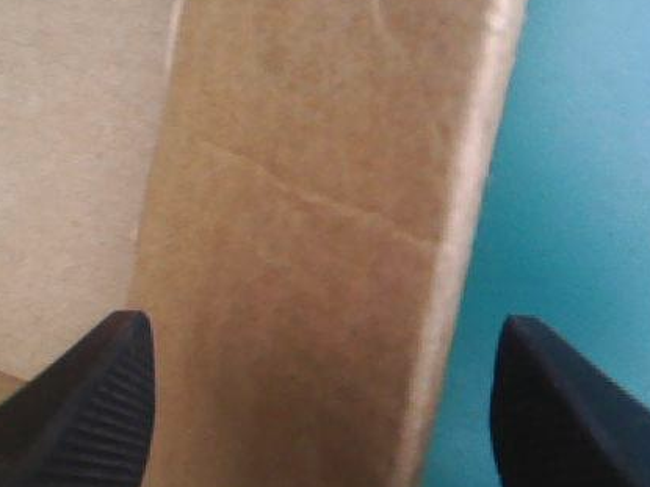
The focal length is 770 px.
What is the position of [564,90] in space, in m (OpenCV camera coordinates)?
(0.059, -0.038, 0.189)

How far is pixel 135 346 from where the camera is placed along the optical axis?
11.1cm

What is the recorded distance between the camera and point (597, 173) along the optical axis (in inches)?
7.48

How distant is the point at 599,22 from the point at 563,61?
12 mm

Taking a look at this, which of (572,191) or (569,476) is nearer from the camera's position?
(569,476)

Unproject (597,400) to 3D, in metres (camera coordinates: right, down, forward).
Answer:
(0.032, 0.018, 0.096)

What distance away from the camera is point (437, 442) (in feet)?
0.68

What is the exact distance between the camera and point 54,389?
9.4 cm

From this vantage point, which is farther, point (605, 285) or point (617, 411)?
point (605, 285)

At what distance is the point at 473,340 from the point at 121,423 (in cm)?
11.6

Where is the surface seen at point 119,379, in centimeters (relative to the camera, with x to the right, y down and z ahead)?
(-2.7, 1.8, 10.5)

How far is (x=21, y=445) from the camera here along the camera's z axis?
83 mm

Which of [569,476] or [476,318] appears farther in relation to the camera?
[476,318]

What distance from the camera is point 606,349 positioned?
0.642 ft

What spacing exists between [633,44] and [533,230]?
51mm

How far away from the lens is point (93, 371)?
98mm

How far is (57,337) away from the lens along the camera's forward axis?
220mm

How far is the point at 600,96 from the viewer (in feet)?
0.61

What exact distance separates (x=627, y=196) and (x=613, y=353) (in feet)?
0.13

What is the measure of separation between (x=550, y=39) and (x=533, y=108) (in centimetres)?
1.7
